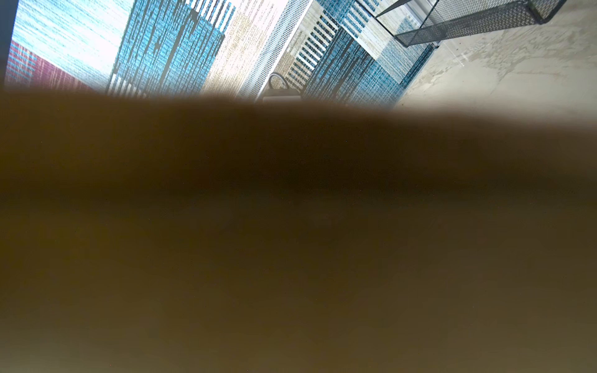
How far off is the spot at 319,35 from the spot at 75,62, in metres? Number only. 0.674
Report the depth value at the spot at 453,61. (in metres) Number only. 0.491
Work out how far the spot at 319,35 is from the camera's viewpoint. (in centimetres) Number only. 60.9
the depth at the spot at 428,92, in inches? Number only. 20.3
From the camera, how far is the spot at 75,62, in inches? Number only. 22.4
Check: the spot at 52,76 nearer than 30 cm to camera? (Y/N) N
